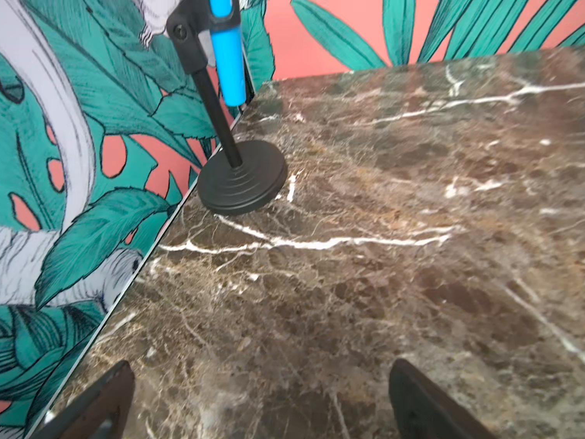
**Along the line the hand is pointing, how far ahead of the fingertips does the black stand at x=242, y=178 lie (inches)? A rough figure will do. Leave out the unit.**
9

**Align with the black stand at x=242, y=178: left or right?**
left

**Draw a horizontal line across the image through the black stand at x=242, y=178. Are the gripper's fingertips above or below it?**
below

